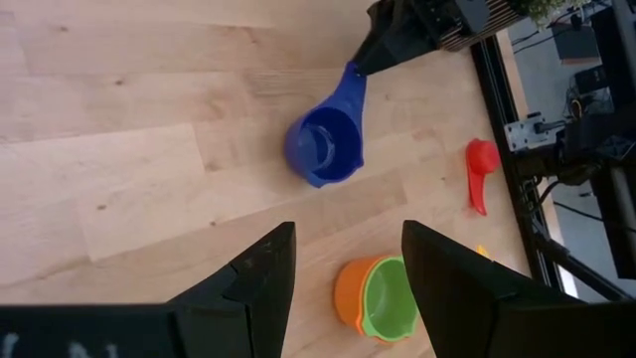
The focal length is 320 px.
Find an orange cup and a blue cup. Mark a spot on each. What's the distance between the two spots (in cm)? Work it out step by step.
Orange cup: pixel (354, 273), depth ≈ 33.1 cm
Blue cup: pixel (323, 139), depth ≈ 34.2 cm
Gap in the image plane ≈ 14.3 cm
Depth gap = 34.2 - 33.1 = 1.1 cm
Straight-line distance = sqrt(gap in the image plane^2 + depth gap^2) = sqrt(14.3^2 + 1.1^2) = 14.3 cm
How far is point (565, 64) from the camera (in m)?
3.152
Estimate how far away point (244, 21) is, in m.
0.336
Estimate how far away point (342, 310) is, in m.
0.331
